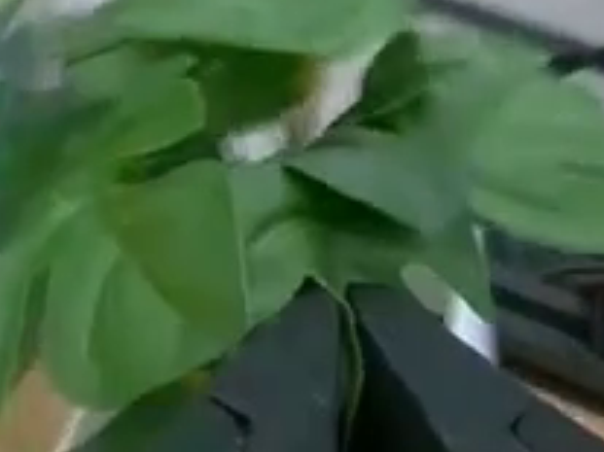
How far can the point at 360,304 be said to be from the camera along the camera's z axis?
9.8 cm

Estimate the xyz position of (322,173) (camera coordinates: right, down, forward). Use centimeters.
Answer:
(0.3, -0.8, 13.6)

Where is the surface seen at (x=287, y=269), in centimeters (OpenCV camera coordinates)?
(-0.2, 0.6, 13.0)

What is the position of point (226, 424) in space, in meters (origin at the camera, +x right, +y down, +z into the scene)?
(-0.006, 0.015, 0.071)

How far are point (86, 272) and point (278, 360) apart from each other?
63mm

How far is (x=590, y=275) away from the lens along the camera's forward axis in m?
0.251

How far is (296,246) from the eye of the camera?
0.433ft

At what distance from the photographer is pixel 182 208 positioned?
138 mm

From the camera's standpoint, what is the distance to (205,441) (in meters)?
0.068

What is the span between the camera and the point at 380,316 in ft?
0.310

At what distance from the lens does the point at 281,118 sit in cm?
15.7

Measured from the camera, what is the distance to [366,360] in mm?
88

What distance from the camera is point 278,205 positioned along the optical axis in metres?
0.135
